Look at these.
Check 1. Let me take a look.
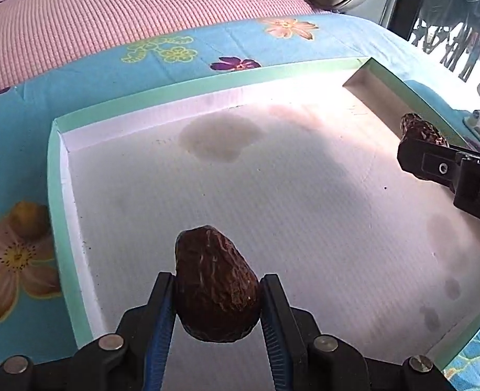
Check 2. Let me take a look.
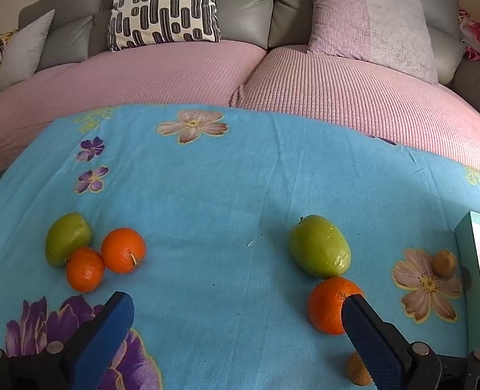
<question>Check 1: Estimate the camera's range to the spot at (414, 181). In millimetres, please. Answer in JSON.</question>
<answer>{"value_mm": 226}</answer>
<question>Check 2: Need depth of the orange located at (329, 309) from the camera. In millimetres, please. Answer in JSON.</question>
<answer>{"value_mm": 133}</answer>
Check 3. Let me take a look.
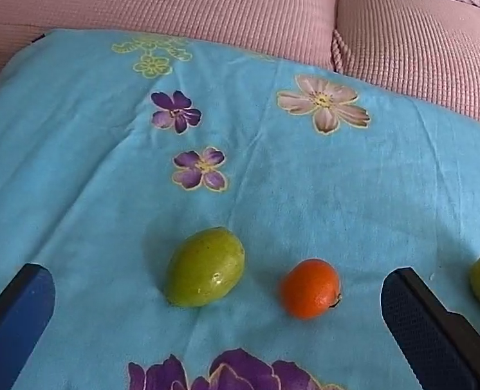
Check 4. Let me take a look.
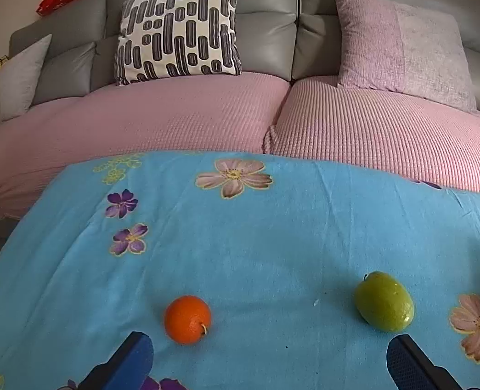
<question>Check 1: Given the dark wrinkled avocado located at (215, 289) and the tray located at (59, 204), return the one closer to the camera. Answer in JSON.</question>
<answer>{"value": "dark wrinkled avocado"}</answer>
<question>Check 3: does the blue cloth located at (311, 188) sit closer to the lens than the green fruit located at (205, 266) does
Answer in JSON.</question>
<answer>{"value": false}</answer>
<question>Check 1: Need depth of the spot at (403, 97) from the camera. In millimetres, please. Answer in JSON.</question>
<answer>{"value_mm": 268}</answer>
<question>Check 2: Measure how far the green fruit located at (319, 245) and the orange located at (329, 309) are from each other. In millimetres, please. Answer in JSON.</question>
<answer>{"value_mm": 44}</answer>
